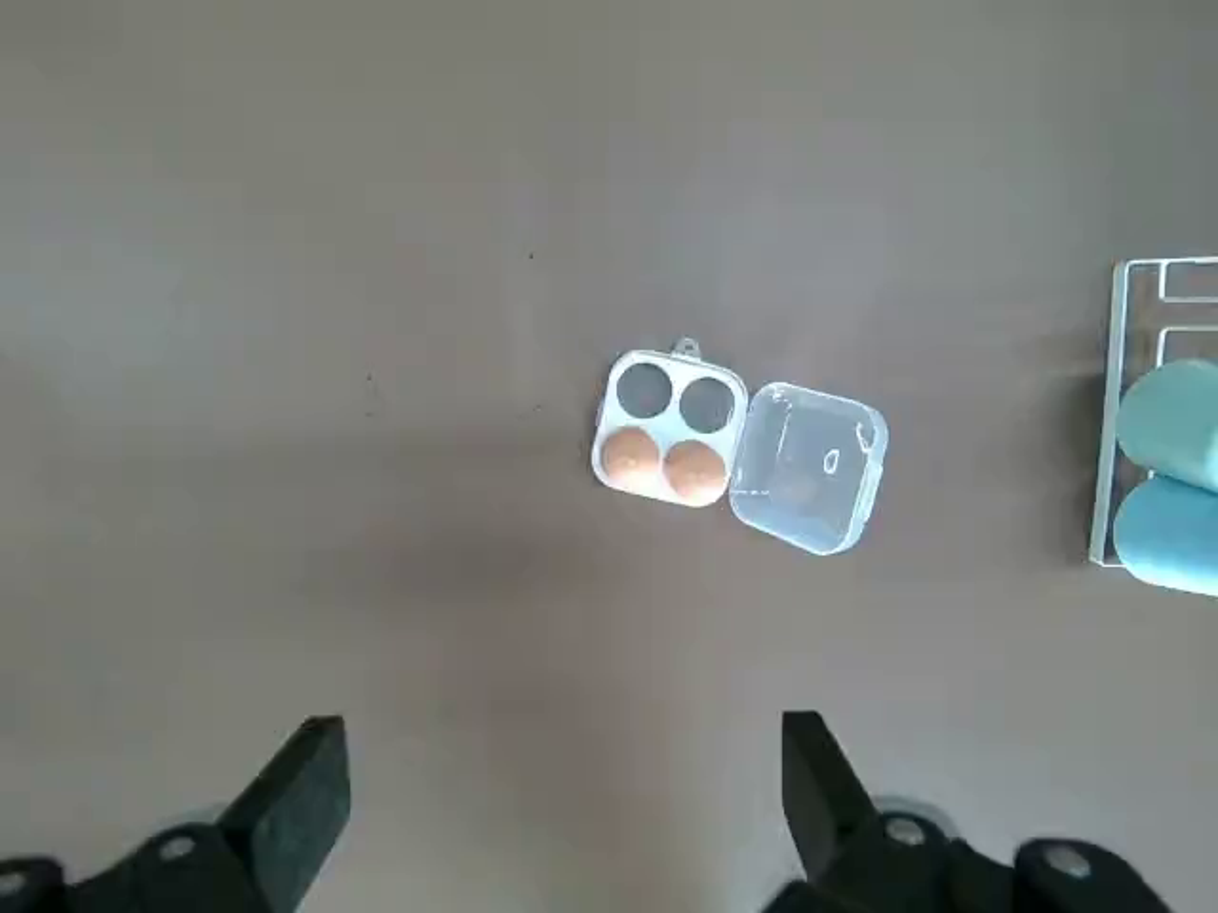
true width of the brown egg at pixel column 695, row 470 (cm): 4.8
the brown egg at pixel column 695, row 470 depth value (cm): 52.5
